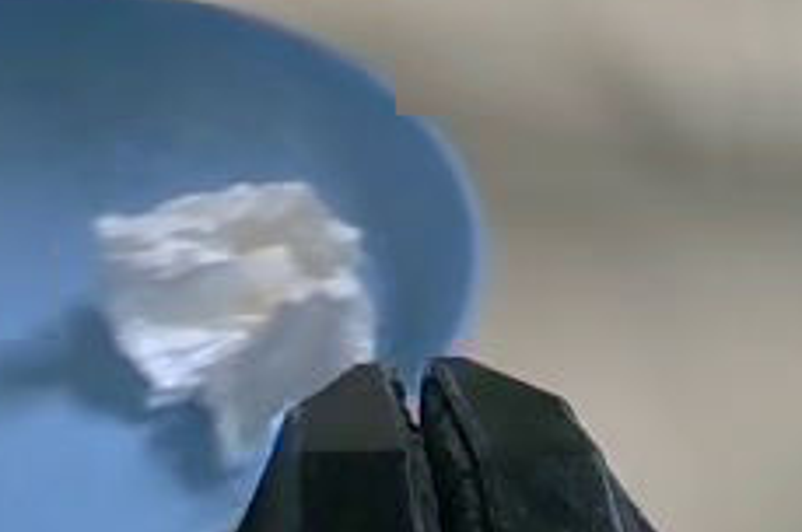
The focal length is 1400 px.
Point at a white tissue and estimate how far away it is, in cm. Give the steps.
Pixel: (239, 309)
Edges: (121, 345), (369, 298)
Apparent size = √((369 - 121)² + (345 - 298)²) = 252 px
Physical size ≈ 4.8 cm
Depth = focal length · physical size / apparent size = 1400 · 4.8 / 252 = 26.7 cm
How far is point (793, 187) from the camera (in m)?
0.352
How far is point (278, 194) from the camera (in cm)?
27.2
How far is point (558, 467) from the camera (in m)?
0.078
